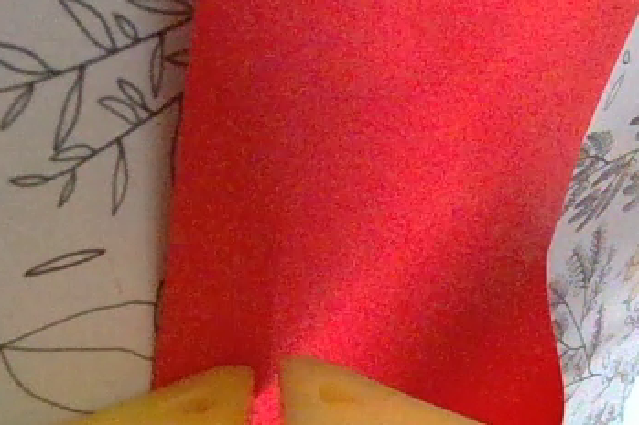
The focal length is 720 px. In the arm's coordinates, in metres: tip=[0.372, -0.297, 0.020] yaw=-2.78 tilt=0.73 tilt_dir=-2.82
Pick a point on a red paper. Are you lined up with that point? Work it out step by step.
Red paper: pixel (412, 30)
Spot straight below the gripper: (253, 385)
Gap right in the picture ≈ 0.020 m
Gap up in the picture ≈ 0.046 m
Picture right, in the arm's axes = (cos(yaw), sin(yaw)) = (cos(-2.78), sin(-2.78)) = (-0.935, -0.354)
Picture up, in the arm's axes = (-sin(yaw), cos(yaw)) = (0.354, -0.935)
Move = gap right * picture right + gap up * picture up = 0.020 * (-0.935, -0.354) + 0.046 * (0.354, -0.935) = (-0.002, -0.050) m
New position = tip + move = (0.372, -0.297) + (-0.002, -0.050) = (0.370, -0.347) m
Length of the move = sqrt((-0.002)^2 + (-0.050)^2) = 0.050 m
Lined up (within 0.02 m)? 0.050 >= 0.02, so no
